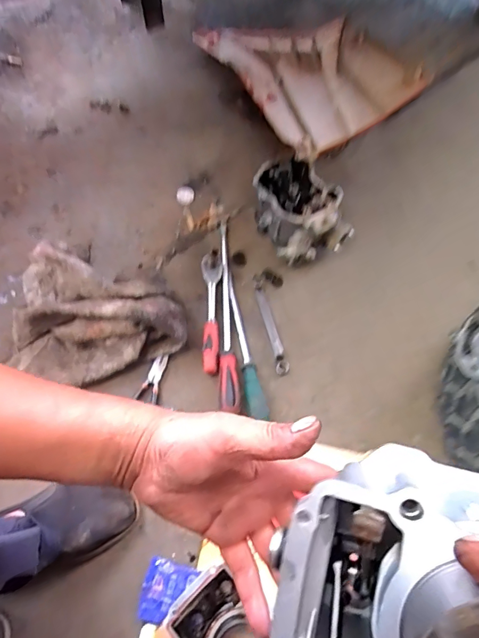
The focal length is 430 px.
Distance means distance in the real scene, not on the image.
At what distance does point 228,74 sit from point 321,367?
0.813 m

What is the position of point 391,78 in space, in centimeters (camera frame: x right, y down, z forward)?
(37.8, -59.8, 106.0)

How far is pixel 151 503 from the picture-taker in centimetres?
29.8

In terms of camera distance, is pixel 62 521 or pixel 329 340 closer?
pixel 62 521

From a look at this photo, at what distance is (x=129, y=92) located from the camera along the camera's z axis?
3.410 feet

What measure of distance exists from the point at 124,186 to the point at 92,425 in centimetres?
70.0

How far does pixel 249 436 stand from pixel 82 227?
0.720 metres

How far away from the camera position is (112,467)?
29.4 cm

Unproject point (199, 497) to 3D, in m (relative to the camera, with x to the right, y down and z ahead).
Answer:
(-0.028, 0.126, 0.300)

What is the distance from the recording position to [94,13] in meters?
1.133

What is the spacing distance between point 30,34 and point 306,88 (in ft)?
2.377

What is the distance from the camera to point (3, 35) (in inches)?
41.69

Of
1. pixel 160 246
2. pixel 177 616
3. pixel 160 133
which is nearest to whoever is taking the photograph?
pixel 177 616

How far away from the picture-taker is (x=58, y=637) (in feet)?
1.849

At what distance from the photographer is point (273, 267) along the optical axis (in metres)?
0.837

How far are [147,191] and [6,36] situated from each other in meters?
0.627

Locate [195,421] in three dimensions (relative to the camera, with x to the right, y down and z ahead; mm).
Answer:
(-30, 68, 284)

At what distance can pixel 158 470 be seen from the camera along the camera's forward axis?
28.6 cm

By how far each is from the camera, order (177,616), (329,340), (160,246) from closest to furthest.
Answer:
(177,616) < (329,340) < (160,246)

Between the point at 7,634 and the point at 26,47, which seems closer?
the point at 7,634

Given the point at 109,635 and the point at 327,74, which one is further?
the point at 327,74

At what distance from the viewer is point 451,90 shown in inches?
39.51

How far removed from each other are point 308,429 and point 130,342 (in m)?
0.507
